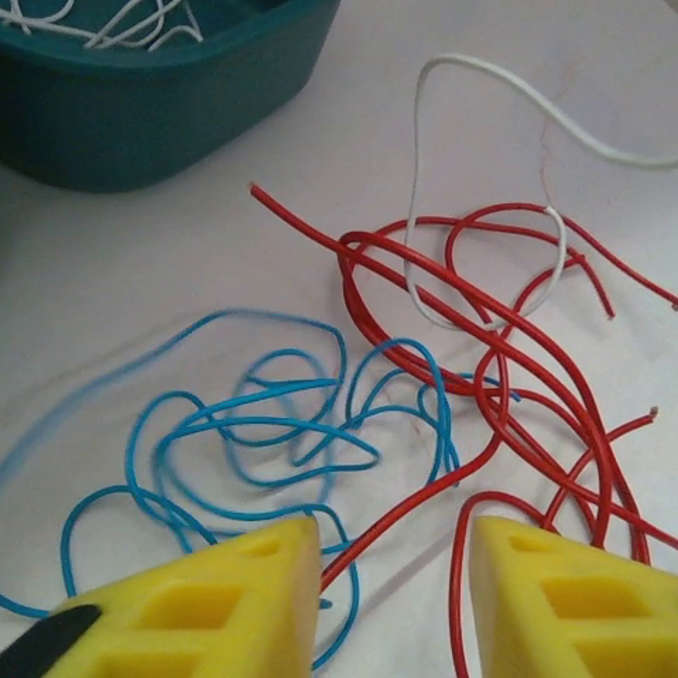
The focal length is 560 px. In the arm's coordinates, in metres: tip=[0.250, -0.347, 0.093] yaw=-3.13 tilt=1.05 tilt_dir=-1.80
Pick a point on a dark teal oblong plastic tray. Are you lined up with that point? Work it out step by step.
Dark teal oblong plastic tray: pixel (99, 120)
Spot straight below the gripper: (290, 596)
Error right in the picture ≈ -0.074 m
Error up in the picture ≈ 0.112 m
Picture right, in the arm's axes = (cos(yaw), sin(yaw)) = (cos(-3.13), sin(-3.13)) = (-1.000, -0.012)
Picture up, in the arm's axes = (-sin(yaw), cos(yaw)) = (0.012, -1.000)
Move = error right × picture right + error up × picture up = -0.074 × (-1.000, -0.012) + 0.112 × (0.012, -1.000) = (0.075, -0.111) m
New position = tip + move = (0.250, -0.347) + (0.075, -0.111) = (0.325, -0.458) m
Length of the move = √(0.075² + (-0.111)²) = 0.134 m
Lined up (within 0.02 m)? 0.134 ≥ 0.02, so no
